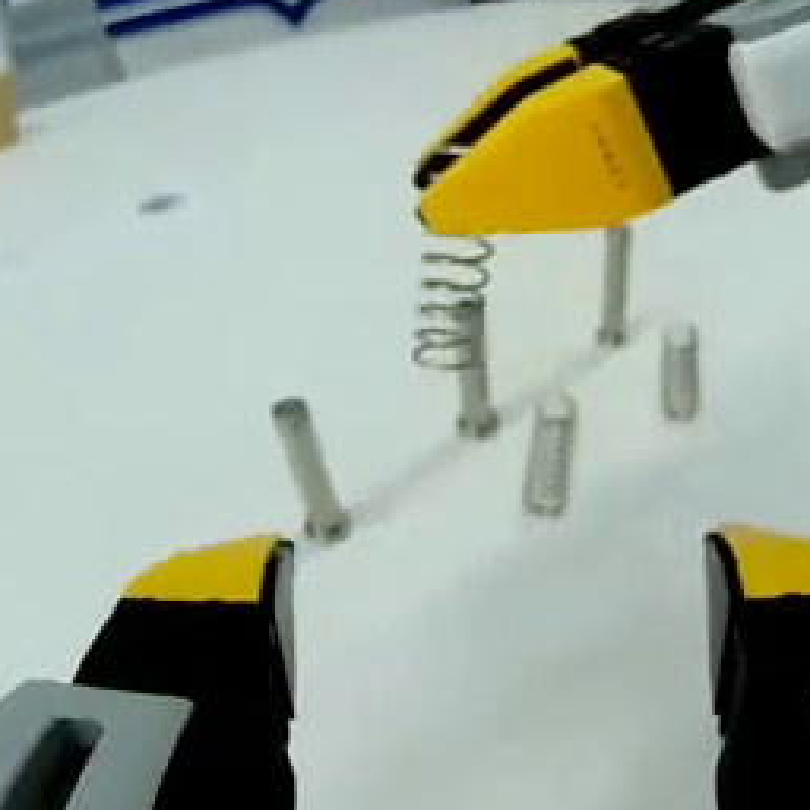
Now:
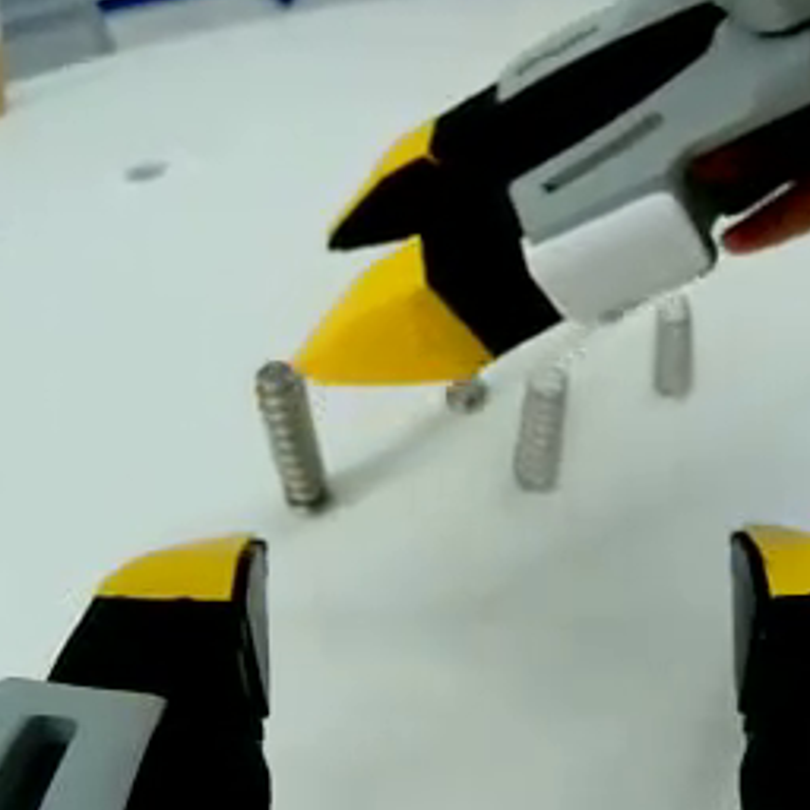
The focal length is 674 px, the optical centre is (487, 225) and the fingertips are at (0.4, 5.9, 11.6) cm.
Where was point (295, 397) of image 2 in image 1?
[309, 431]
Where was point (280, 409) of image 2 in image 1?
[296, 442]
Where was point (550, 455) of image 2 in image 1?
[560, 480]
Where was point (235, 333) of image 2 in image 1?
[255, 361]
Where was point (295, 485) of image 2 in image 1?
[312, 513]
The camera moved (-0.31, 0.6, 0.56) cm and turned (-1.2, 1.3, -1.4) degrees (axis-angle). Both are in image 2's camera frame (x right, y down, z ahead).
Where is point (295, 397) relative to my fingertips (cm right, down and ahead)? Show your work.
Same point in image 1: (309, 431)
Lens distortion: too large to triangulate
Depth by eye ≈ 18.6 cm
Right of the camera ≈ -5.6 cm
Down from the camera ≈ 5.0 cm
Offset = (right, down, depth) - fingertips = (-5.6, 5.0, 18.6) - (0.4, 5.9, 11.6) = (-6.0, -0.9, 7.0) cm
Between the fingers? no
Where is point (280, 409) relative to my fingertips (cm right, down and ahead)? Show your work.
Same point in image 1: (296, 442)
Lens distortion: too large to triangulate
Depth by eye ≈ 18.4 cm
Right of the camera ≈ -6.0 cm
Down from the camera ≈ 5.3 cm
Offset = (right, down, depth) - fingertips = (-6.0, 5.3, 18.4) - (0.4, 5.9, 11.6) = (-6.4, -0.6, 6.8) cm
Between the fingers? no
